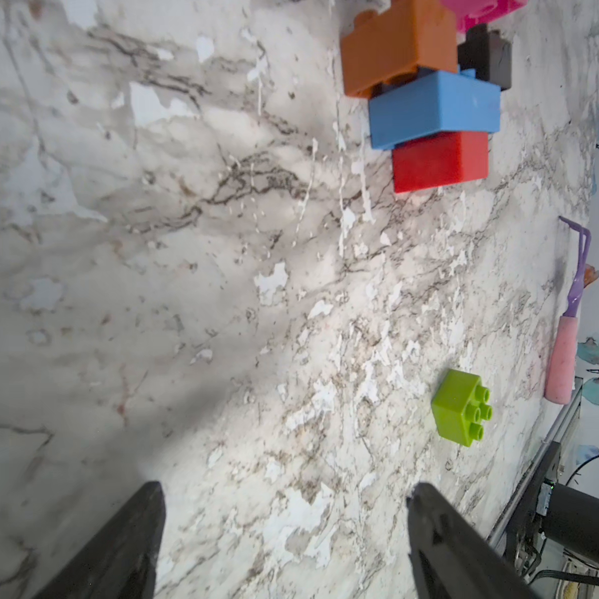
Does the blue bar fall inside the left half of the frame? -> no
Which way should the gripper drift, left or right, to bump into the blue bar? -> right
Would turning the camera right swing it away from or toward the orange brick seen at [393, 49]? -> toward
